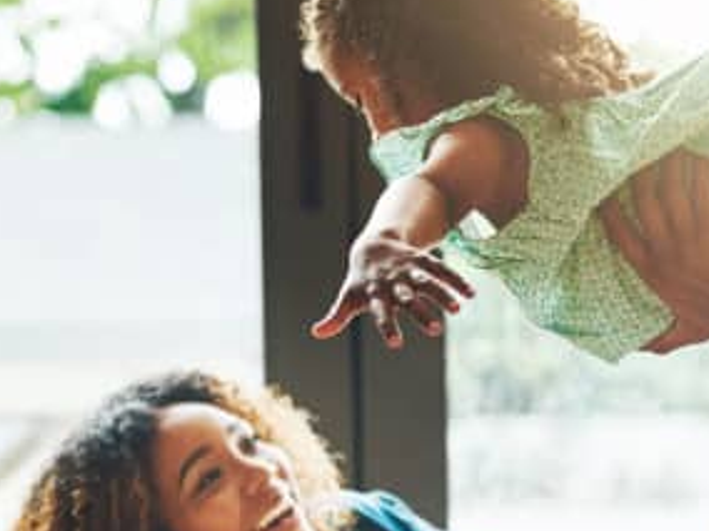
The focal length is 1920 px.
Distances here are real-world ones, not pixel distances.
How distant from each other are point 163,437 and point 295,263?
67 centimetres

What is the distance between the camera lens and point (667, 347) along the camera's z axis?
1597 mm

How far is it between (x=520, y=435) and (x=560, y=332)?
99 cm

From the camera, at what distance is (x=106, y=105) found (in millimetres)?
2644

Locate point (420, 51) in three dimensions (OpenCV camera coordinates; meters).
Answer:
(0.05, -0.18, 1.62)

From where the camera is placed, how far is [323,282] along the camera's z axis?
100 inches

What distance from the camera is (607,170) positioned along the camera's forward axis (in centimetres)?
148

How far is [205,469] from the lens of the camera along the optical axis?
75.0 inches

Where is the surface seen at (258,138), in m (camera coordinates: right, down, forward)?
(-0.13, -0.17, 2.60)

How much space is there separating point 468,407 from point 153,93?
0.60 meters

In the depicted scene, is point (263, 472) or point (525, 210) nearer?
point (525, 210)

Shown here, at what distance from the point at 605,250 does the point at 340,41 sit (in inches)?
12.1

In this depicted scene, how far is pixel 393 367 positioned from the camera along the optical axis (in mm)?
2550

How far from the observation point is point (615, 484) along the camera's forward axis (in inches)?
104

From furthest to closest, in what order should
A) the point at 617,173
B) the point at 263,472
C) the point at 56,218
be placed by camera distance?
the point at 56,218
the point at 263,472
the point at 617,173

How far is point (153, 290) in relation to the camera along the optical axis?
8.62 feet

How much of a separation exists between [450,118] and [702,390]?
4.00ft

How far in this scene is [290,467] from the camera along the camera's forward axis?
201cm

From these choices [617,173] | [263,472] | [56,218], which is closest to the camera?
[617,173]

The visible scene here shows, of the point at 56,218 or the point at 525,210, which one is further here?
the point at 56,218

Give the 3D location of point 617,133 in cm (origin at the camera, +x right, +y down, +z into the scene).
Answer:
(21, -10, 152)

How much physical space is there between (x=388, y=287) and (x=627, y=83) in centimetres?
54
